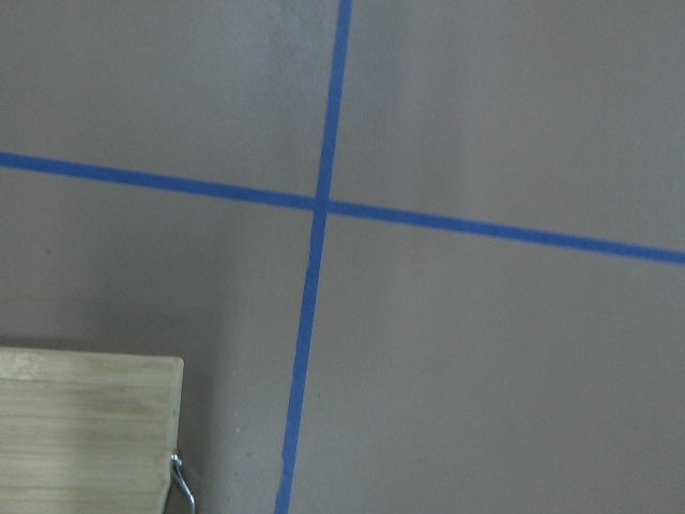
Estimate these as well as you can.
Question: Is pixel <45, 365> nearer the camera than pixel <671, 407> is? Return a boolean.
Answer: true

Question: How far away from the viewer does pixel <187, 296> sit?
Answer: Pixel <187, 296> is at a depth of 36.1 cm.

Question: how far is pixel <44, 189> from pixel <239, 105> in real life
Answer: The direct distance between pixel <239, 105> and pixel <44, 189> works out to 15.2 cm.

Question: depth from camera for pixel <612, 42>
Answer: The camera sees pixel <612, 42> at a depth of 42.0 cm.

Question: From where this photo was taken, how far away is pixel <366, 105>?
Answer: Measured from the camera, pixel <366, 105> is 38.8 cm away.

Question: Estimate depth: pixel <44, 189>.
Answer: Along the camera's viewing axis, pixel <44, 189> is 35.4 cm out.

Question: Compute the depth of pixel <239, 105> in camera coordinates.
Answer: Pixel <239, 105> is at a depth of 37.6 cm.

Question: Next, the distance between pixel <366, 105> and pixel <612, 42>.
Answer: The direct distance between pixel <366, 105> and pixel <612, 42> works out to 22.3 cm.

